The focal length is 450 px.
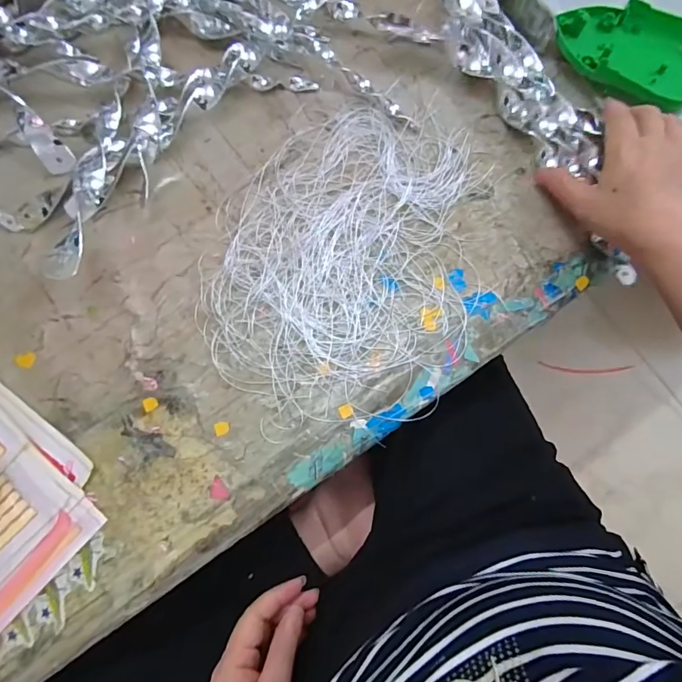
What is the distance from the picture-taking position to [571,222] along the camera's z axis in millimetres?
366

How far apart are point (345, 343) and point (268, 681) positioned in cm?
24.4

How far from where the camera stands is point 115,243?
0.407m

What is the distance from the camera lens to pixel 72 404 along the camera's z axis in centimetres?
38.5

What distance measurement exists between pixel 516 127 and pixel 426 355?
230 mm

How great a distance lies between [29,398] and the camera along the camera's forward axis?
0.385 metres

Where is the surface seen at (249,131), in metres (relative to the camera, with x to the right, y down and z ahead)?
(-0.082, -0.195, 0.417)

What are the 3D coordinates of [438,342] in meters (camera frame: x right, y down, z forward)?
(0.081, 0.001, 0.362)

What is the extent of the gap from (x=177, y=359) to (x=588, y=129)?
1.345 ft

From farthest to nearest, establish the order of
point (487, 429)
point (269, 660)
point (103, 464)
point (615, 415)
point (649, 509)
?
point (615, 415) → point (649, 509) → point (487, 429) → point (103, 464) → point (269, 660)

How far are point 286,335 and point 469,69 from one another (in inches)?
11.49

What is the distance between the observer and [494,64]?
38.3 centimetres

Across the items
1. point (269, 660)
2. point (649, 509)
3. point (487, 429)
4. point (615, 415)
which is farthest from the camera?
point (615, 415)

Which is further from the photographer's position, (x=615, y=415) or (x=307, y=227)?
(x=615, y=415)

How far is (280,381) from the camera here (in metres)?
0.369

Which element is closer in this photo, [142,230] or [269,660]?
[269,660]

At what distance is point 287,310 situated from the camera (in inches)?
14.89

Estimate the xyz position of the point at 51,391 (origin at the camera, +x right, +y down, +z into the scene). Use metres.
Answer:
(-0.235, 0.040, 0.387)

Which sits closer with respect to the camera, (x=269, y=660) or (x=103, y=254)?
(x=269, y=660)

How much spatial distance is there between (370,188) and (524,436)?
274 millimetres

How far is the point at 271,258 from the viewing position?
38.8 cm

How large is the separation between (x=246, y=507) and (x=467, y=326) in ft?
0.743

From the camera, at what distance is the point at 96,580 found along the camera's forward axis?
0.358 meters
